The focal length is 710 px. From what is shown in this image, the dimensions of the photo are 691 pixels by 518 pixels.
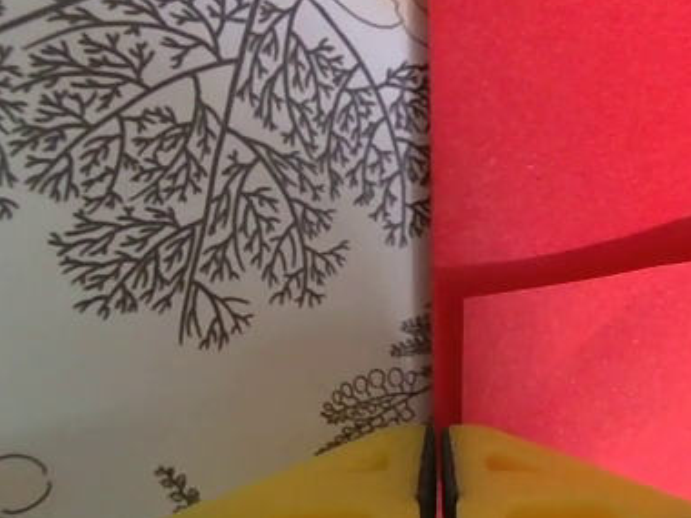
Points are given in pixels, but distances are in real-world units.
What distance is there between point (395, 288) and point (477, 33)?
0.114 feet

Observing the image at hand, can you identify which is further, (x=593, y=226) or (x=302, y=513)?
(x=593, y=226)

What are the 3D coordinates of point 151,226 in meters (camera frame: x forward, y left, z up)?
(0.083, 0.022, 0.004)

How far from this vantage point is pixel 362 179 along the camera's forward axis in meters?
0.089

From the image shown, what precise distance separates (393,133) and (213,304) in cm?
3.0

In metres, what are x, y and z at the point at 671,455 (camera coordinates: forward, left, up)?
(0.114, -0.054, -0.032)

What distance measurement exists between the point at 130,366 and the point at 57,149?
2.6 centimetres

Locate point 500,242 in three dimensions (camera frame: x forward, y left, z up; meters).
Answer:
(0.096, -0.021, 0.002)

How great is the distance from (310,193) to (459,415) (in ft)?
0.127

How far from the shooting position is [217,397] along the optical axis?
3.56 inches

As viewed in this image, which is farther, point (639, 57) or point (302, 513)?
point (639, 57)

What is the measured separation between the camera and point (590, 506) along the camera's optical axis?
0.070m

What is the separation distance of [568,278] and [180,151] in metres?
0.056

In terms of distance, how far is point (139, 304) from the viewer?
0.085 m

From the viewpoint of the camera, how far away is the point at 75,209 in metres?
0.080

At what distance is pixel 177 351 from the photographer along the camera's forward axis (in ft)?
0.287

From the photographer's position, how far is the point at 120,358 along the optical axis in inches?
3.37

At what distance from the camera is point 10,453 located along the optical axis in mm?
85

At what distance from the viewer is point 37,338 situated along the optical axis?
82 mm
